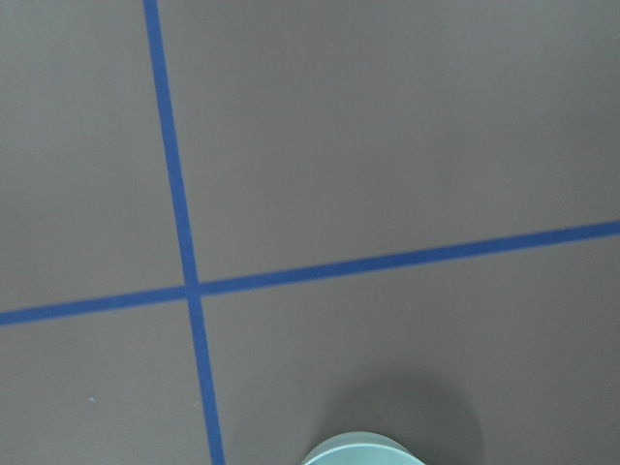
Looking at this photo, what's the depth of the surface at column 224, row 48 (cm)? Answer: 34.2 centimetres
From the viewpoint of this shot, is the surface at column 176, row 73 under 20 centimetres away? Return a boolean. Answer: false
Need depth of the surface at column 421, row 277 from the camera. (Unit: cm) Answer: 33.8 centimetres
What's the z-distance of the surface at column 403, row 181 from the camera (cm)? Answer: 33.9 centimetres
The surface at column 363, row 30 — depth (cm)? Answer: 33.9 centimetres
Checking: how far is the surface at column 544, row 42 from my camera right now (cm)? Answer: 33.6 centimetres
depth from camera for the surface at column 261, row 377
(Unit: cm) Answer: 34.3 centimetres
